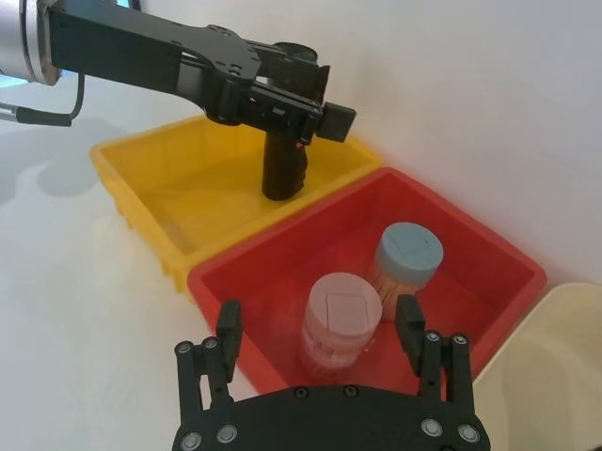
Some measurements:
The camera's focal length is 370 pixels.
(1) Which is nearer to the camera, would you say: the pink-lidded jar at (341, 315) or the point at (376, 169)?
Solution: It looks like the pink-lidded jar at (341, 315) is nearer.
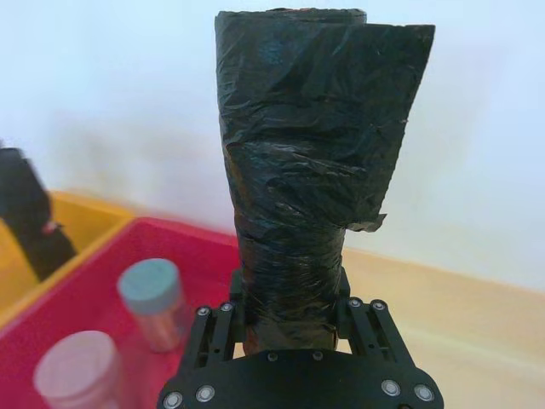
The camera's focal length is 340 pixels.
(2) Which is nearer to the camera, would you say: the point at (428, 263) or the garbage bag at (299, 170)?
Solution: It looks like the garbage bag at (299, 170) is nearer.
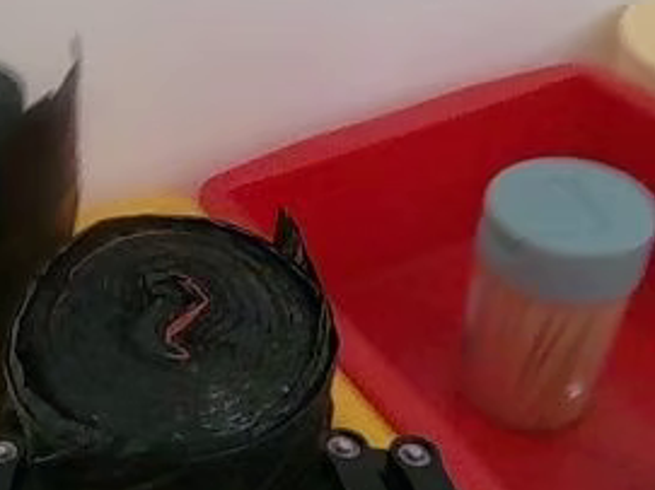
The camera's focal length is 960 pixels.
(3) Which is nearer to the camera, would you say: the garbage bag at (175, 363) or the point at (395, 278)?
Solution: It looks like the garbage bag at (175, 363) is nearer.
